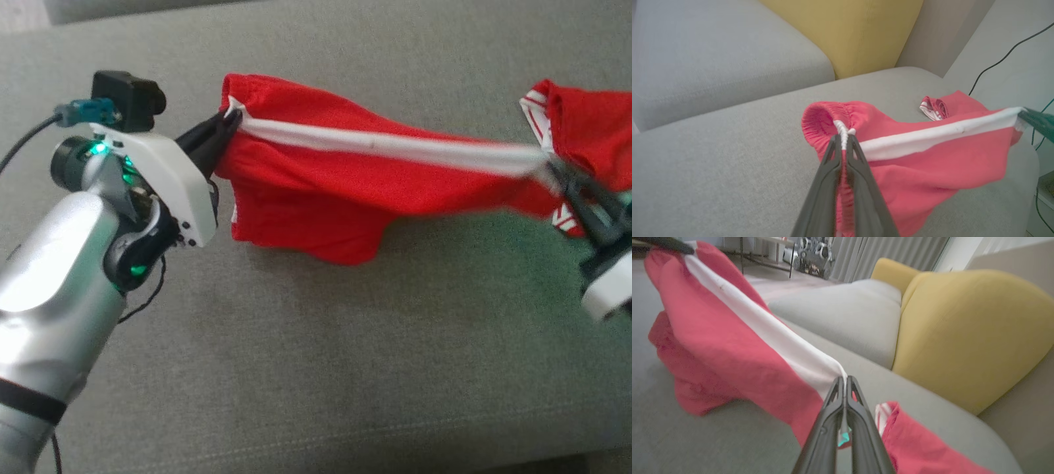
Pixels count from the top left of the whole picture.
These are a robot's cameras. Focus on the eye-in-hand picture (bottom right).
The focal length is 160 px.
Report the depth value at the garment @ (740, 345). 4.7 inches.
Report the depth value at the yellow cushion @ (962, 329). 16.5 inches.
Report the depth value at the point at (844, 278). 137.5 inches.
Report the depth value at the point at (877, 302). 42.3 inches.
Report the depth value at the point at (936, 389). 20.6 inches.
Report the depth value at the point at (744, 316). 5.4 inches.
